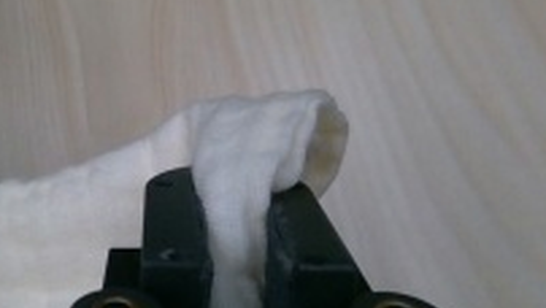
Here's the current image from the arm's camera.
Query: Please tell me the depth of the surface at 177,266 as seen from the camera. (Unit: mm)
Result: Approx. 73 mm.
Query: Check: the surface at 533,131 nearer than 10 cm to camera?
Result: No.
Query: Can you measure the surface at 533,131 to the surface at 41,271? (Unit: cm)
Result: Approx. 18.2 cm.
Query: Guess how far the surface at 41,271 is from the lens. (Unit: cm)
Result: Approx. 12.0 cm.
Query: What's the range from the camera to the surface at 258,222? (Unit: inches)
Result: Approx. 3.6 in.
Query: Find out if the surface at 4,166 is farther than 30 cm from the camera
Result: No.
